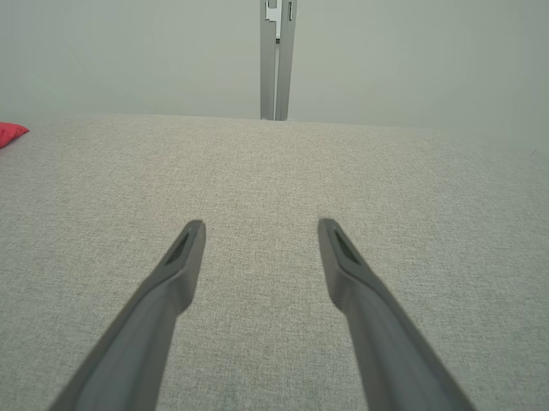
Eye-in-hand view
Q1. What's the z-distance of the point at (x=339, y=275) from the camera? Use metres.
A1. 0.085 metres

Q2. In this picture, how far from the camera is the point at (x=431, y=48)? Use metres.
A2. 0.641 metres

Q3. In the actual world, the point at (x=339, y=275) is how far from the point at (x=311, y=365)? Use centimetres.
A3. 13.3 centimetres

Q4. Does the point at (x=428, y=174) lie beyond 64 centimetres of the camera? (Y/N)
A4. N

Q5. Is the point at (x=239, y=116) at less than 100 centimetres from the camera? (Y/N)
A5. Y

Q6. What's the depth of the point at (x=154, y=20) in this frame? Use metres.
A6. 0.630 metres

